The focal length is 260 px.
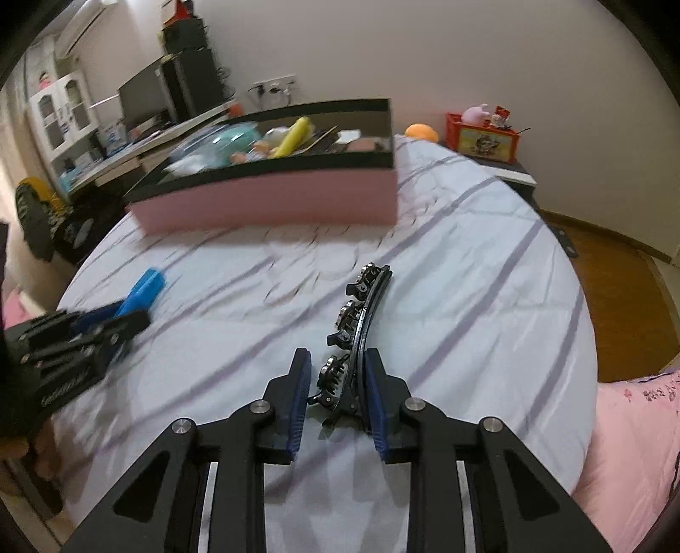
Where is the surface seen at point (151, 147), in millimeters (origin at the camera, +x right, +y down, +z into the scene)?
(-809, -636, 818)

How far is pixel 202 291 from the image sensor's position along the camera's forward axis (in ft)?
0.550

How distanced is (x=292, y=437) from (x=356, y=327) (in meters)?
0.066

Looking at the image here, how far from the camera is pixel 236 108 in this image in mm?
1033

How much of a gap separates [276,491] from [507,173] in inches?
47.38

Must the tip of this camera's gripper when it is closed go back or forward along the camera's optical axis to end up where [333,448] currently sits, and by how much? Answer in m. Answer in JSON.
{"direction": "back", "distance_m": 0.033}

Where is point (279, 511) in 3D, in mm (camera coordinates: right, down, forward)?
(-23, 92, 79)

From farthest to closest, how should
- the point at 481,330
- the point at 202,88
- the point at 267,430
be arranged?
the point at 202,88 → the point at 481,330 → the point at 267,430

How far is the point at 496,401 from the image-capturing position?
0.314 feet

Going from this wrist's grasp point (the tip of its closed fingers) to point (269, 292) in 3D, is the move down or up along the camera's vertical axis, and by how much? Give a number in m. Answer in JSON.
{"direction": "up", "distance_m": 0.036}

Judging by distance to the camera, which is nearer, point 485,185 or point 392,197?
point 392,197

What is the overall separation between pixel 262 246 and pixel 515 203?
0.750ft

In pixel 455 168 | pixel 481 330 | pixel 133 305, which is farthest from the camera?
pixel 455 168

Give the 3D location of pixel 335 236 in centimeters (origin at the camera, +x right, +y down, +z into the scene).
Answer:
(0.1, -4.0, 18.5)

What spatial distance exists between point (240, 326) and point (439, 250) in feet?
0.438

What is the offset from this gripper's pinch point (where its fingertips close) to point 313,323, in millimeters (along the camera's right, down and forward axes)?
(-12, -20, 11)

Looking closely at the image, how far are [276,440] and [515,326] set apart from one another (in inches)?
5.09

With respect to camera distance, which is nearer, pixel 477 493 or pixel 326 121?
pixel 477 493

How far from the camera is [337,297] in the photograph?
14.9 centimetres

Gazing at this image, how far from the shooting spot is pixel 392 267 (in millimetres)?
158

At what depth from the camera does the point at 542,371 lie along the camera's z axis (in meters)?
0.098

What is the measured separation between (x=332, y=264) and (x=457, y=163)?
20.3 cm

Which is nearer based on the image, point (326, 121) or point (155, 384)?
point (155, 384)

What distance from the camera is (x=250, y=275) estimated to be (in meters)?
0.171

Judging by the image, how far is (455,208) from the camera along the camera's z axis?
0.623ft

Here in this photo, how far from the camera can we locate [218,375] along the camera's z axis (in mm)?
126

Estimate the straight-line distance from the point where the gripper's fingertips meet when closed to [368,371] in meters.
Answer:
0.035
